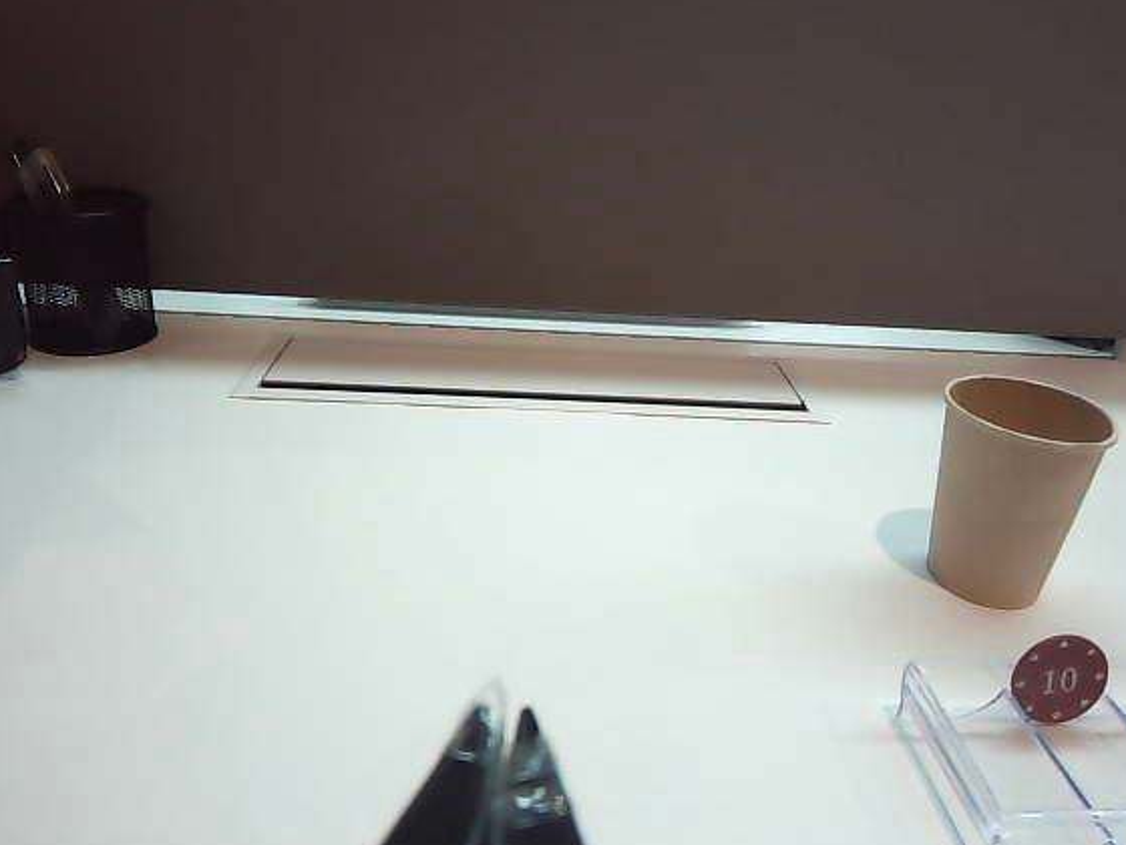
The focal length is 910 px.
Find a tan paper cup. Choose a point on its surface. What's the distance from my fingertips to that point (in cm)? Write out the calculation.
Where the fingertips would meet: at (499, 744), depth ≈ 9.5 cm
Tan paper cup: at (1024, 441), depth ≈ 39.1 cm
Ahead = object depth - fingertip depth = 39.1 - 9.5 = 29.6 cm
Right of the fingertips ≈ 19.5 cm
Down from the fingertips ≈ -1.1 cm
Total distance = sqrt(ahead^2 + right^2 + down^2) = sqrt(29.6^2 + 19.5^2 + (-1.1)^2) = 35.5 cm
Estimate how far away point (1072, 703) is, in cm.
35.7
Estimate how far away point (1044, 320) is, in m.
0.744
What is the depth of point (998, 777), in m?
0.334
